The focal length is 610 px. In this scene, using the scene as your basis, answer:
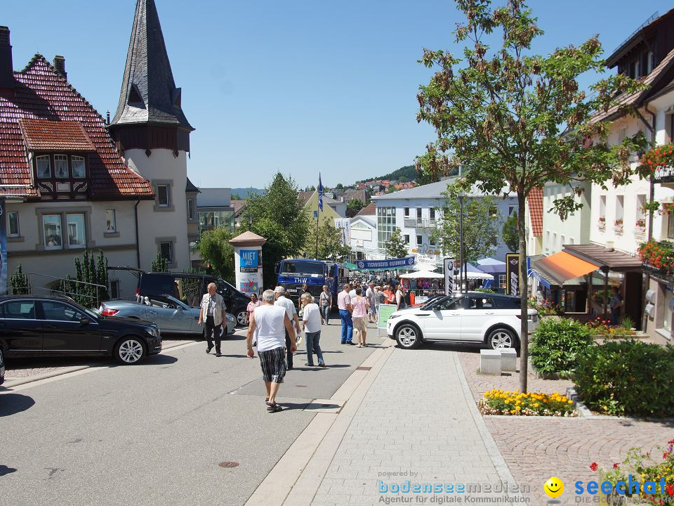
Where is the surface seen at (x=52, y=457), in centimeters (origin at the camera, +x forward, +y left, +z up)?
(679, 317, -228)

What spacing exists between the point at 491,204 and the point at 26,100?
2495 cm

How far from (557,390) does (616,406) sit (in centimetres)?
216

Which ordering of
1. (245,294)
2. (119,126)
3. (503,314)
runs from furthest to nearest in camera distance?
(119,126)
(245,294)
(503,314)

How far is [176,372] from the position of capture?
481 inches

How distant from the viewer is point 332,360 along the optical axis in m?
14.4

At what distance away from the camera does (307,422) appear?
8432mm

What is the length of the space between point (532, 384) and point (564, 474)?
5165 mm

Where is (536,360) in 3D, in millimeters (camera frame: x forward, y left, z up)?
(11698, -3789, -2032)

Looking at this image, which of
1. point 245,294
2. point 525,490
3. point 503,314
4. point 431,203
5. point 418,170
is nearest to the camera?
point 525,490

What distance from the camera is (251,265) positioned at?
2657 cm

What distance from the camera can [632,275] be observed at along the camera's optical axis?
21642 mm

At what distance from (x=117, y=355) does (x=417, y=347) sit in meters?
8.02

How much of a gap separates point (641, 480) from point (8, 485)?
5.78 m

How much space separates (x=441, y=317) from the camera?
1656 cm

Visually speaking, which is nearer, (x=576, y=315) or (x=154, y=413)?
(x=154, y=413)

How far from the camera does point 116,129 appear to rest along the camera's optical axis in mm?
31676

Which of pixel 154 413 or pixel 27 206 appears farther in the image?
pixel 27 206

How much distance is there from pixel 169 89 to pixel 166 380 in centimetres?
2528

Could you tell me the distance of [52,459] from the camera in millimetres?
6739

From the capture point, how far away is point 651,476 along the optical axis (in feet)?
16.4

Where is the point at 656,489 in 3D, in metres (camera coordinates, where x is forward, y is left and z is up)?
(4.82, -2.49, -1.84)
